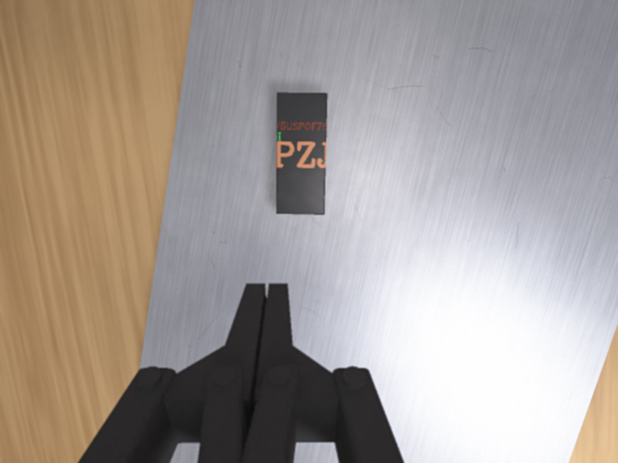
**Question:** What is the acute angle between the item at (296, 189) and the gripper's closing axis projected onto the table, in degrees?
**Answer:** 89°

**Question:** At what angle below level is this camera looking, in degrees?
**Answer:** 81°

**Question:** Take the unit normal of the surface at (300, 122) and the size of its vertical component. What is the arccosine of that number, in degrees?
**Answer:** 0°

